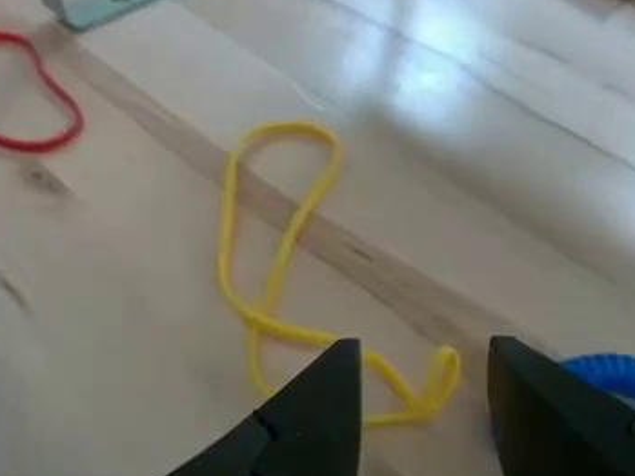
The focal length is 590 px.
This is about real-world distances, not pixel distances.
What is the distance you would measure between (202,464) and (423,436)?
97 millimetres

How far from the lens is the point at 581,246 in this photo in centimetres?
18.9

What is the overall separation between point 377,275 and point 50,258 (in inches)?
3.69

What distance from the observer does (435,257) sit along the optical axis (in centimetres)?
18.3

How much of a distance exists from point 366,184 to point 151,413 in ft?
0.324

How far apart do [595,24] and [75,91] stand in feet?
0.743

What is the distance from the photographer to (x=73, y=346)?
0.525 ft

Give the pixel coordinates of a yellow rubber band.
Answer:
(279, 247)

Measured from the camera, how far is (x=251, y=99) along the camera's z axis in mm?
225

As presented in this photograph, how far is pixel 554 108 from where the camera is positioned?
232 millimetres

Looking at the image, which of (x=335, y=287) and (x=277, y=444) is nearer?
(x=277, y=444)

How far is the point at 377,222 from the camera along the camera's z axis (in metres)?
0.191

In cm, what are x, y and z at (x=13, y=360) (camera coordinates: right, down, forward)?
(-7.6, 3.1, 15.7)

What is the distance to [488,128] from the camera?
8.75 inches

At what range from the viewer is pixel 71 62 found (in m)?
0.232

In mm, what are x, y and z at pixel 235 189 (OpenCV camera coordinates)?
(-26, -15, 197)

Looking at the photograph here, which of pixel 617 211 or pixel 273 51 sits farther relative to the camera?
pixel 273 51
